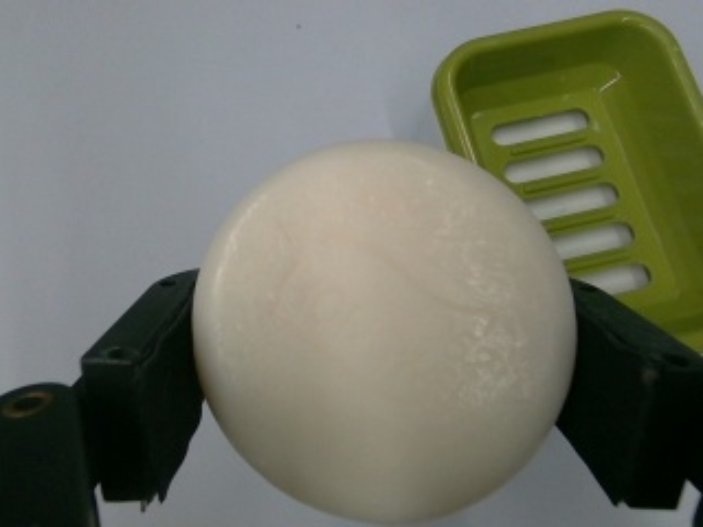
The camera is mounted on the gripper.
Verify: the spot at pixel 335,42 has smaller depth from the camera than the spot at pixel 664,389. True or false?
False.
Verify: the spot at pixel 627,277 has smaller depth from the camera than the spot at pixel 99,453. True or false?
False.
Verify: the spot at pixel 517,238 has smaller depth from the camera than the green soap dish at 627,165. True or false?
True.
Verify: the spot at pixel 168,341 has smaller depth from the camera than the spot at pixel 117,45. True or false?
True.
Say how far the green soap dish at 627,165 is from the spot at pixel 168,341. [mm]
195 mm.
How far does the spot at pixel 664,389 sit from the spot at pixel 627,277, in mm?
141 mm.
